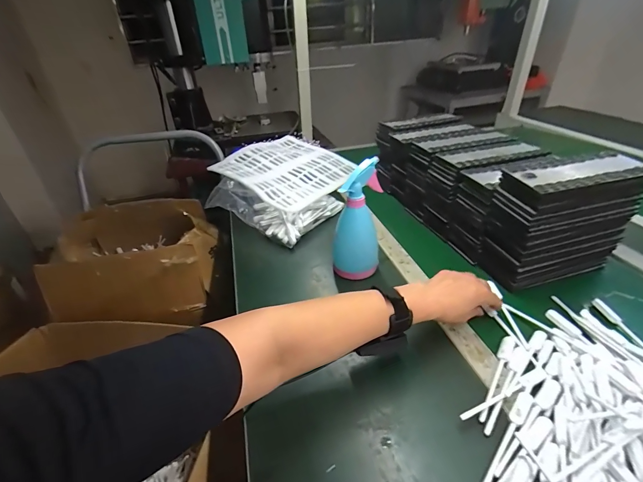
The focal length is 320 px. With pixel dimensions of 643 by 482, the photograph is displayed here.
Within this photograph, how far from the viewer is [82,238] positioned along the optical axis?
0.97 meters

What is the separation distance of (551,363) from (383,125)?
627 mm

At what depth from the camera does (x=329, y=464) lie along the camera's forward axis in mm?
347

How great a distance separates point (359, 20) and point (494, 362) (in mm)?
2223

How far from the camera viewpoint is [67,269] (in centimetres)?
71.4

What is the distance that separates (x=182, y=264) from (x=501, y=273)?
2.192 feet

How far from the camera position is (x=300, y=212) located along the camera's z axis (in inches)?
28.13

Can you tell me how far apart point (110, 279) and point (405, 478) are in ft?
2.41

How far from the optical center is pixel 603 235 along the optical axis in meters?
0.54

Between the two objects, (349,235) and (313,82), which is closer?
(349,235)

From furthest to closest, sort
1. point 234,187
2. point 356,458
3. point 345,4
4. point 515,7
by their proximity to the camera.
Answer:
point 345,4
point 515,7
point 234,187
point 356,458

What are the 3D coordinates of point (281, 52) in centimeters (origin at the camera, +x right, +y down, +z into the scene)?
(-25.0, -114.8, 196.2)

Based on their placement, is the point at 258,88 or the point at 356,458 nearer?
the point at 356,458

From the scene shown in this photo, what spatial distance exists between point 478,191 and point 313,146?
1.641ft

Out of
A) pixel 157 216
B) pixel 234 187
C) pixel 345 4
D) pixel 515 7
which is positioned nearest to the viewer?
pixel 234 187

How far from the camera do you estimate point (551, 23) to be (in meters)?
1.90

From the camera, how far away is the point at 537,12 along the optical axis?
1210 millimetres

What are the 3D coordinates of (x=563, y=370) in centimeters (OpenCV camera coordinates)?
(30.0, 16.1, 41.4)

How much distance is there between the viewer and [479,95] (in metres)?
2.00

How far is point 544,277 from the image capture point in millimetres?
556

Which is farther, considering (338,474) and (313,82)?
(313,82)

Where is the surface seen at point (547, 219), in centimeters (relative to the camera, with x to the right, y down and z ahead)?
(32.7, -3.1, 48.2)

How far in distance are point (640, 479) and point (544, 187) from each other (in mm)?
328
